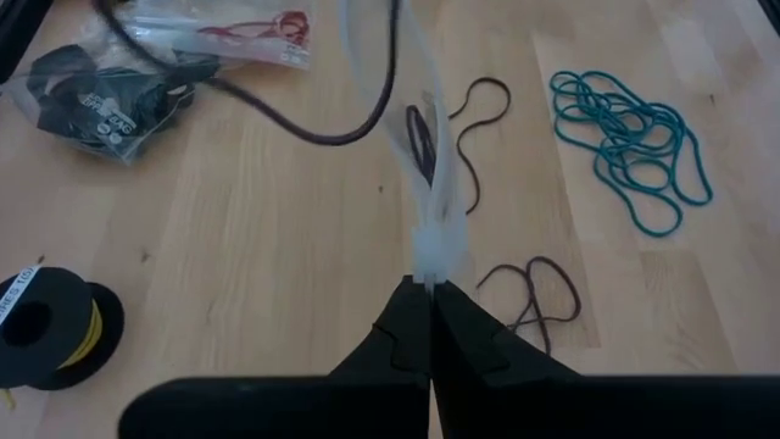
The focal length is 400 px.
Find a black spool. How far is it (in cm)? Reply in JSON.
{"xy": [44, 327], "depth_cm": 22.3}
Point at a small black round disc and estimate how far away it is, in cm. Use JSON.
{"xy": [66, 377], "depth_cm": 23.4}
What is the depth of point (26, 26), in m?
0.36
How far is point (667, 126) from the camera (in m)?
0.33
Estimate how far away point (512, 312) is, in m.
0.26
